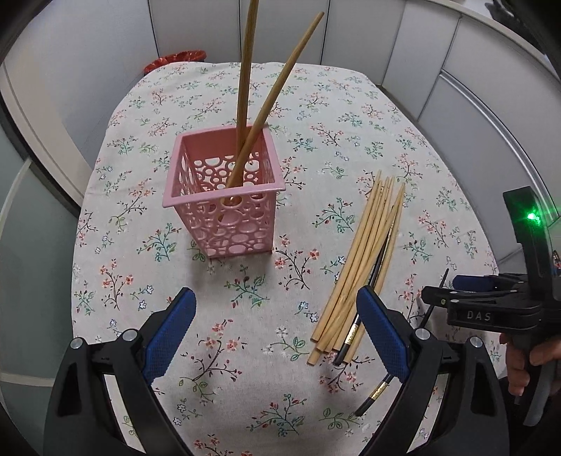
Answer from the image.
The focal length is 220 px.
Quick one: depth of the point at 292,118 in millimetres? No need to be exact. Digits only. 324
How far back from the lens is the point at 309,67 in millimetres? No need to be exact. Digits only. 439
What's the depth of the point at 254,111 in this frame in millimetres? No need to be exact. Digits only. 329
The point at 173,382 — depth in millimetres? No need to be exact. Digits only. 146
